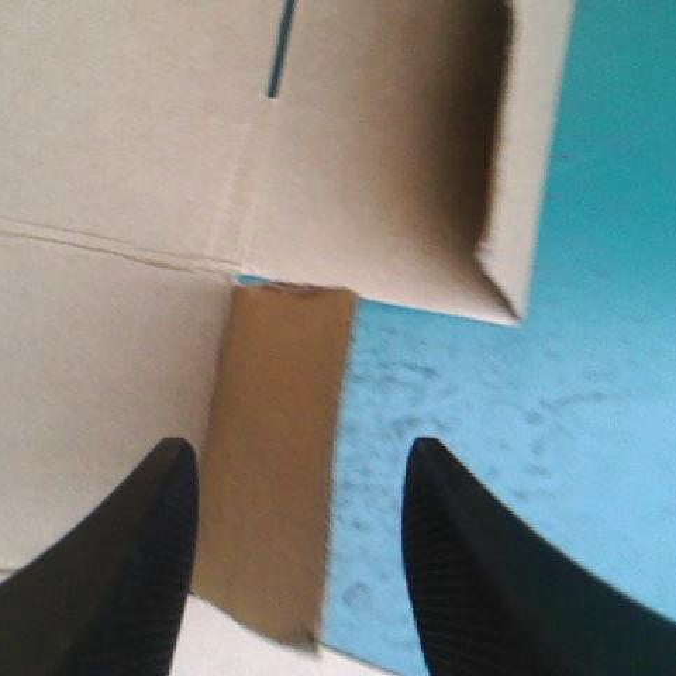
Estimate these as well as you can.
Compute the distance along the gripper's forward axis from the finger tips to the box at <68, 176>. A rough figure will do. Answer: Close to 4 in.
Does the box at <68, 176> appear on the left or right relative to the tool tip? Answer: My answer: left.
